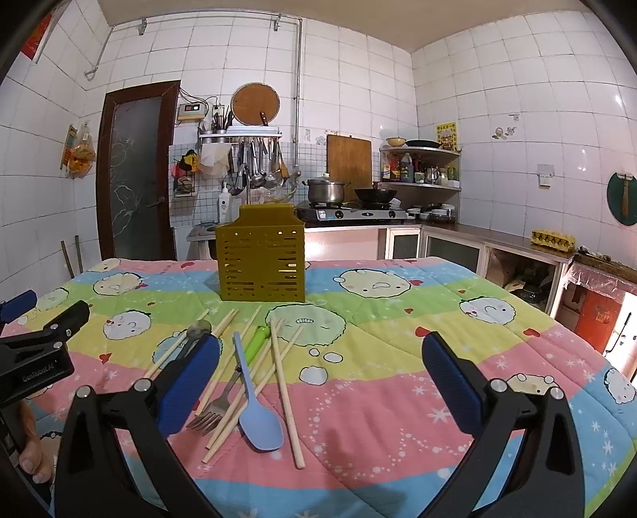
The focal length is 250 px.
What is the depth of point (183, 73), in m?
1.213
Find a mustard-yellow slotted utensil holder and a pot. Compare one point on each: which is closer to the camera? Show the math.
Mustard-yellow slotted utensil holder: pixel (261, 259), depth ≈ 39.8 cm
Pot: pixel (325, 191), depth ≈ 151.1 cm
Compare the depths: 39.8 < 151.1
Closer to the camera: mustard-yellow slotted utensil holder
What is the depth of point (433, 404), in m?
0.178
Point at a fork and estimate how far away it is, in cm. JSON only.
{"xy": [217, 406], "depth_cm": 17.9}
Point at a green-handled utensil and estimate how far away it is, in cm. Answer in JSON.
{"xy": [256, 342], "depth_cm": 27.9}
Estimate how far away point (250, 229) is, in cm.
38.6
